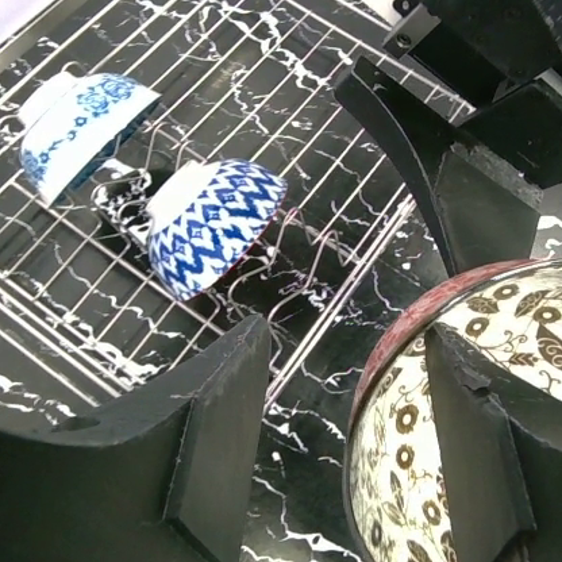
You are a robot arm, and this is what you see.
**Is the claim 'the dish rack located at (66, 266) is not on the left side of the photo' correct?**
no

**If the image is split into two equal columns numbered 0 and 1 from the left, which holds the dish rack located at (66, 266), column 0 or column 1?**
column 0

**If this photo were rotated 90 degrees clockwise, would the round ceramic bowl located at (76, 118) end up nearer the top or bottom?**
top

